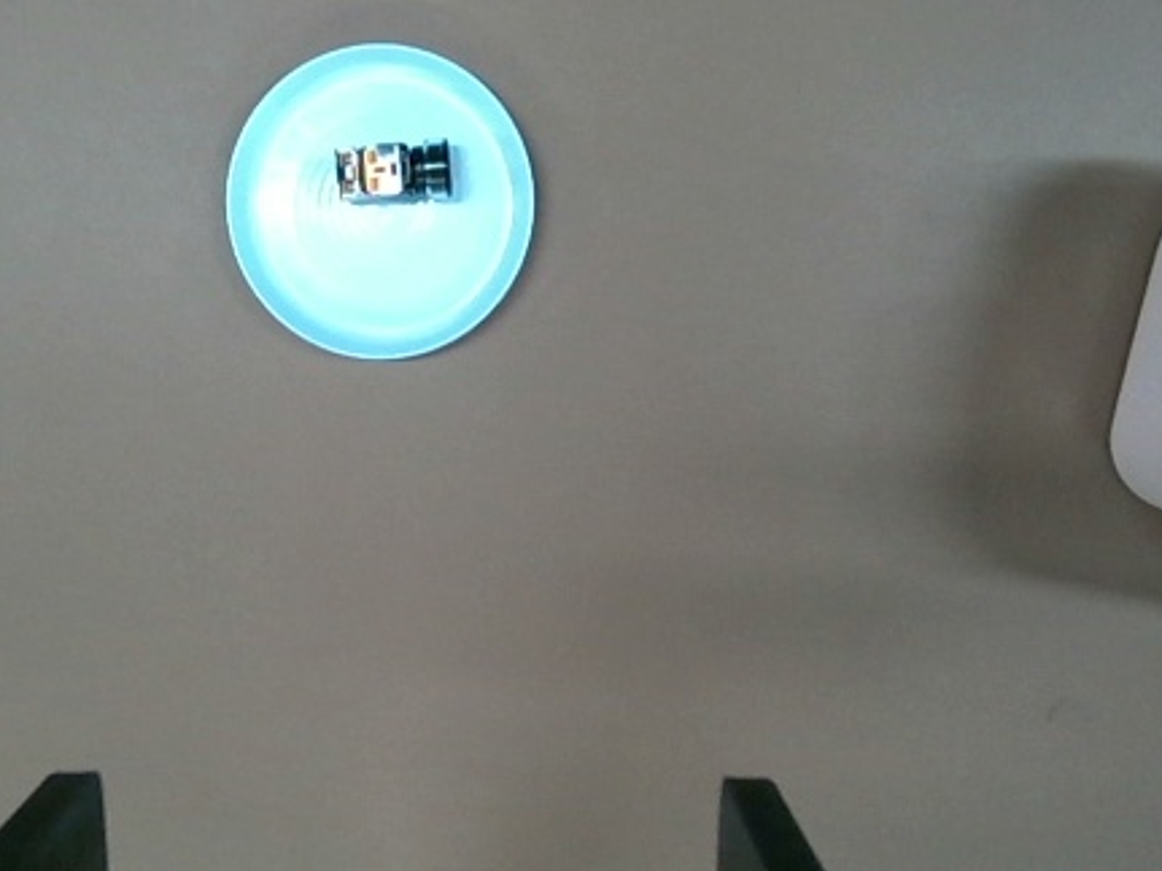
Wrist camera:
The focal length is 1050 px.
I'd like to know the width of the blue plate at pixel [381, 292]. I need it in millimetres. 186 mm
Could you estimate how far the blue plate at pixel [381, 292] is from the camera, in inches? 25.4 in
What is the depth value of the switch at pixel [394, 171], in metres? 0.611 m
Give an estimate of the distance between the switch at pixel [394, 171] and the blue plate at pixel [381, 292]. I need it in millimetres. 75 mm
